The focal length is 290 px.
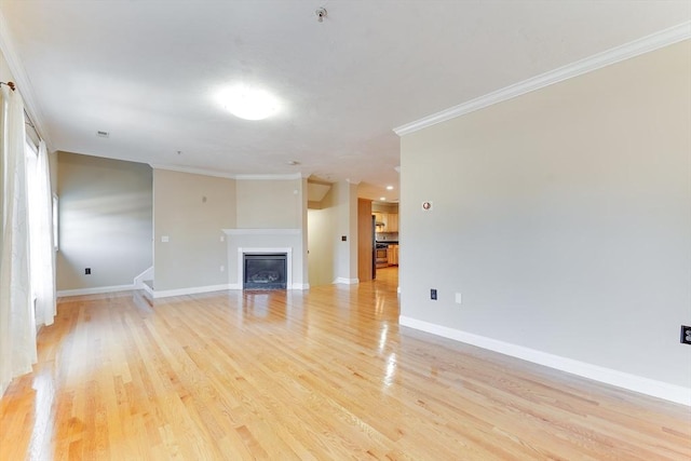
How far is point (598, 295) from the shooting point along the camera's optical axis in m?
2.33

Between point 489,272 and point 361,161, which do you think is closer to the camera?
point 489,272

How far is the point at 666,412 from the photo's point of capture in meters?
1.92

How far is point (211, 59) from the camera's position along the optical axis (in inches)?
89.0

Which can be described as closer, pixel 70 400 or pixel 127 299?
pixel 70 400

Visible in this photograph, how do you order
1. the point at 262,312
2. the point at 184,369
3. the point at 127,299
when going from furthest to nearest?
the point at 127,299 > the point at 262,312 > the point at 184,369

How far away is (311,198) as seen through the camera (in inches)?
303

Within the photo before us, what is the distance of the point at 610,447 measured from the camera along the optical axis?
5.33 ft

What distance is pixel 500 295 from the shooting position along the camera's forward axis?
2881 mm

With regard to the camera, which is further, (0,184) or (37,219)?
(37,219)

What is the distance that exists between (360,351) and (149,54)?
3110 millimetres

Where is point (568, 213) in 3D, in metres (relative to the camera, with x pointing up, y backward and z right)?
(0.15, -2.49, 1.89)

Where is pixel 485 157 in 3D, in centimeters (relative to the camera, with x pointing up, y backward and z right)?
(75, -300, 143)

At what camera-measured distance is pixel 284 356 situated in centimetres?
285

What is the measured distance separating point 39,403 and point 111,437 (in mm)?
852

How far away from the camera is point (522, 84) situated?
104 inches

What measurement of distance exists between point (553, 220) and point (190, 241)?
601 centimetres

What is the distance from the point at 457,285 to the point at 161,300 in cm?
500

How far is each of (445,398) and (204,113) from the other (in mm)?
3589

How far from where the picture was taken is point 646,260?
2137 millimetres

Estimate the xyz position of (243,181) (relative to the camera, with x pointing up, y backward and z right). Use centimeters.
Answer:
(109, -658, -229)

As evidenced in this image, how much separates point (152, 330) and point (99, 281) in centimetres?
341

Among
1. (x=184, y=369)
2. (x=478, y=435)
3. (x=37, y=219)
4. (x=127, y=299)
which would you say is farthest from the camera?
(x=127, y=299)
